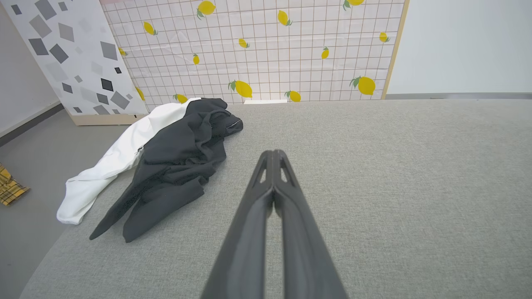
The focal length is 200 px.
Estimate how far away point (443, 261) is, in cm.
19.4
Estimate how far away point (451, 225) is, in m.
0.218
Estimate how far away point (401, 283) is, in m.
0.185
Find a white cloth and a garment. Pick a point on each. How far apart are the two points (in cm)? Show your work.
White cloth: pixel (85, 185), depth ≈ 30.6 cm
Garment: pixel (183, 153), depth ≈ 28.3 cm
Difference in the image plane ≈ 17.7 cm
Depth difference = 30.6 - 28.3 = 2.3 cm
Straight-line distance = sqrt(difference in the image plane^2 + depth difference^2) = sqrt(17.7^2 + 2.3^2) = 17.8 cm
